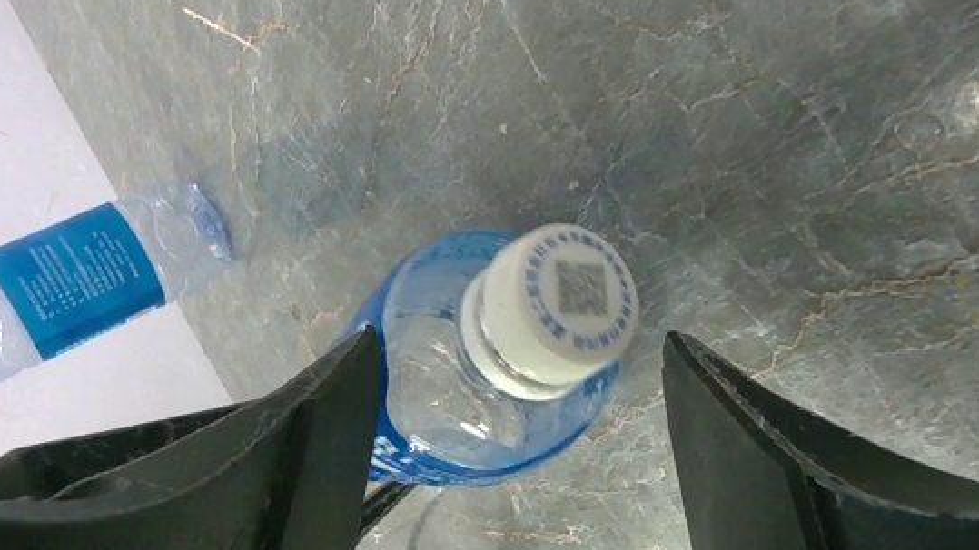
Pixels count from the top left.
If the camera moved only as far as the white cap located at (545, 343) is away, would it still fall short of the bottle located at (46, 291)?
Yes.
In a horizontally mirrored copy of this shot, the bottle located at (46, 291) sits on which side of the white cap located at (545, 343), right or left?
Right.
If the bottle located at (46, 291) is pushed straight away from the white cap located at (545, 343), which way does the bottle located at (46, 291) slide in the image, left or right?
Left.
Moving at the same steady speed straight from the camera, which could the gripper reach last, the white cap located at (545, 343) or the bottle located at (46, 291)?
The bottle.
